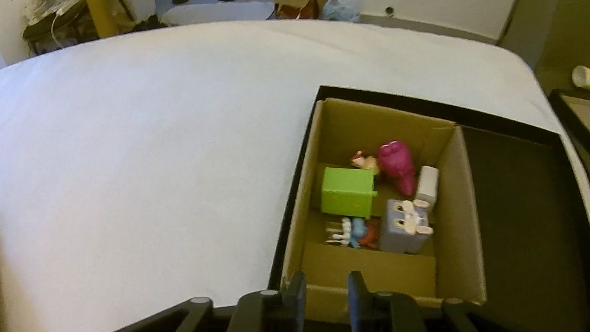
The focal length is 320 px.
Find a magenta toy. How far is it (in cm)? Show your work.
Location: (395, 161)
Edge pixels: (385, 173), (413, 166)
Apparent span = √((413 - 385)² + (173 - 166)²) = 29 px
Physical span ≈ 2.9 cm
Distance from the camera = focal length × physical span / apparent span = 320 × 2.9 / 29 = 32.0 cm
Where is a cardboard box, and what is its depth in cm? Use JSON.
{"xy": [447, 267], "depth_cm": 26.6}
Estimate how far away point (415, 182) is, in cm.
33.7
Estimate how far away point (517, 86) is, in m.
0.49
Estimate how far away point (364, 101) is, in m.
0.42
